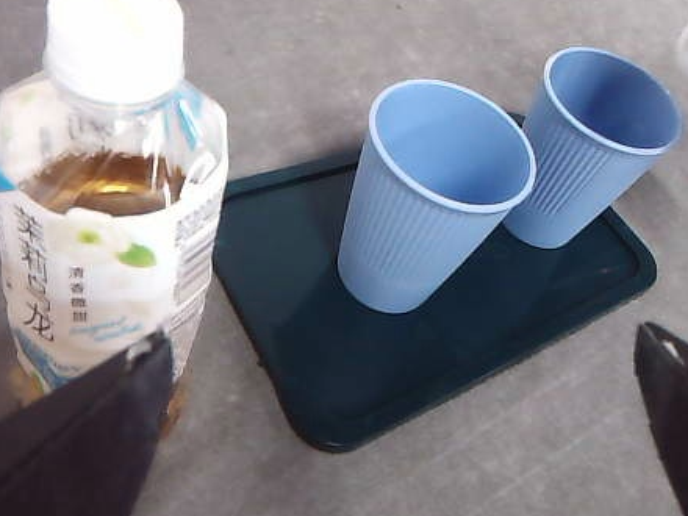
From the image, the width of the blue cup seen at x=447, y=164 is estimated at 74 mm.
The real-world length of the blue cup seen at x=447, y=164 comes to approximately 121 mm.
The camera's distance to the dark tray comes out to 359 mm.
